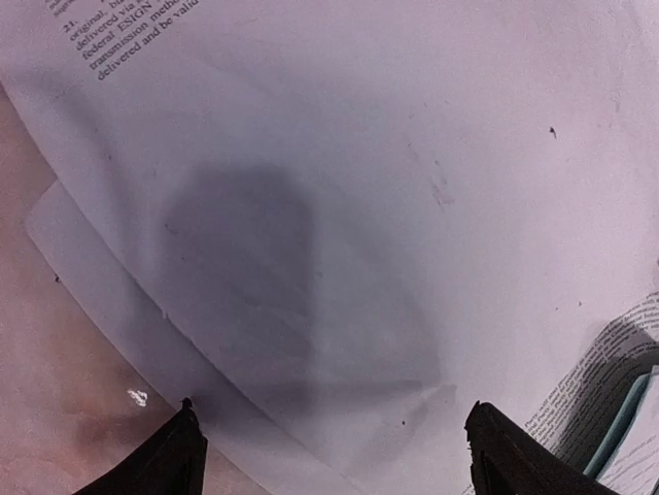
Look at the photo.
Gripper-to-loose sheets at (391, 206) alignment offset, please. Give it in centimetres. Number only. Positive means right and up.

1.7, 5.2

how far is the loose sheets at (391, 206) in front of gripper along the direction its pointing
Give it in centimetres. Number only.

3.6

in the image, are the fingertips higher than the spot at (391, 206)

no

